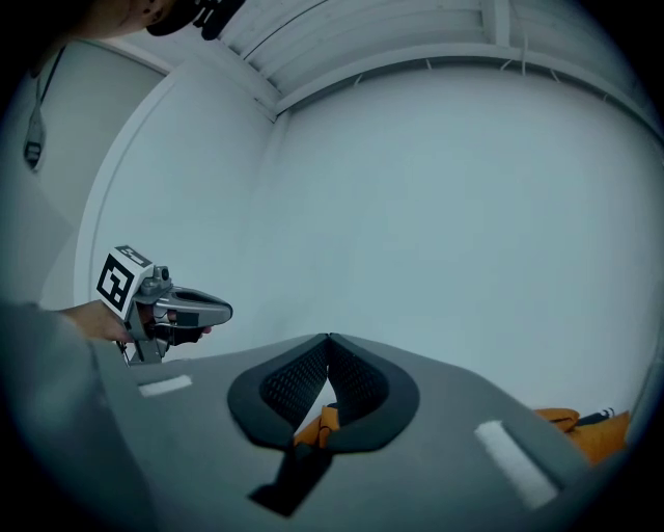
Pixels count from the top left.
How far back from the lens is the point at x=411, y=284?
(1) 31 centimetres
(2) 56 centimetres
(2) 56 centimetres
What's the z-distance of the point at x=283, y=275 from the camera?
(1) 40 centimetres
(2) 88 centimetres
(2) 88 centimetres
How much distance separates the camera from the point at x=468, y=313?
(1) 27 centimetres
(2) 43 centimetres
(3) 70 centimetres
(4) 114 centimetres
(2) 43 centimetres
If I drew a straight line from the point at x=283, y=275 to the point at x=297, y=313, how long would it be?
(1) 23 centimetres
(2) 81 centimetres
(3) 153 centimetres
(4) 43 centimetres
(1) 23 centimetres
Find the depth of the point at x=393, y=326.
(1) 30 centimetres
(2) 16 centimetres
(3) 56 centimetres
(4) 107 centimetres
(3) 56 centimetres
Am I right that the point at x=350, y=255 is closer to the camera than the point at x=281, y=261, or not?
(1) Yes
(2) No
(1) Yes
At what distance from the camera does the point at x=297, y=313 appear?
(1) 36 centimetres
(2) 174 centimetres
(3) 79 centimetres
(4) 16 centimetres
(3) 79 centimetres
